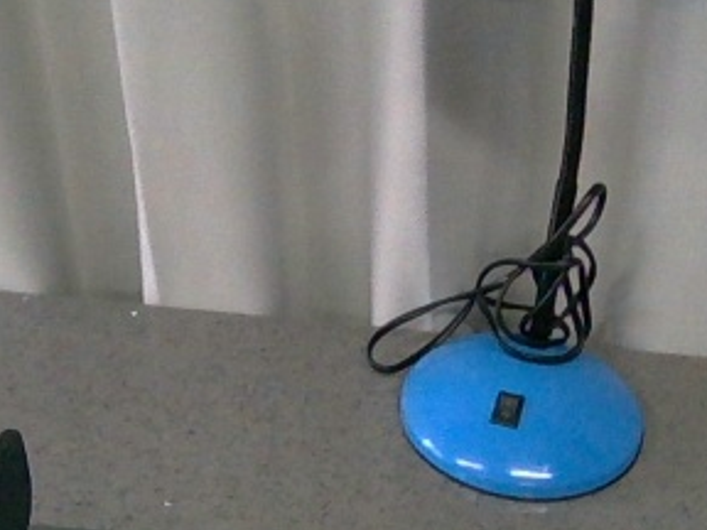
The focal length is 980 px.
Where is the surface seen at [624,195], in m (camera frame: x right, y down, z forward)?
(0.161, -0.042, 0.582)

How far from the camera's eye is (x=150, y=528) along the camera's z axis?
1.625ft

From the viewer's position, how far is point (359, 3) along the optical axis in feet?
1.867

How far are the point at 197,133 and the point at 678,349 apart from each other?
0.334m

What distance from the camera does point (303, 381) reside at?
1.969 ft

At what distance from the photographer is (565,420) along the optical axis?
53.3cm

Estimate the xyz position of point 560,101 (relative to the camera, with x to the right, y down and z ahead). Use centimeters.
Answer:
(12.1, -9.5, 57.1)

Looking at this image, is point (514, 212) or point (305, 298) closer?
point (514, 212)

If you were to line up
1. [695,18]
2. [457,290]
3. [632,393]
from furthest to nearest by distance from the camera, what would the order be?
[457,290] > [632,393] > [695,18]

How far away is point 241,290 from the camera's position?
65.8 centimetres

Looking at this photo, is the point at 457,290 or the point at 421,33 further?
the point at 457,290

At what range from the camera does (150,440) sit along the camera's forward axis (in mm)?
552

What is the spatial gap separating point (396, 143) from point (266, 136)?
0.086 meters

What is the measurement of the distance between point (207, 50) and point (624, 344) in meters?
0.323

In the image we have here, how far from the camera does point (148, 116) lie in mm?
588

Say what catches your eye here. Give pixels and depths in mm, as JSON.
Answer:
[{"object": "blue desk lamp", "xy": [524, 420], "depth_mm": 530}]

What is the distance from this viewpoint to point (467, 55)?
55.3 cm

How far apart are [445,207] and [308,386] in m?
0.137
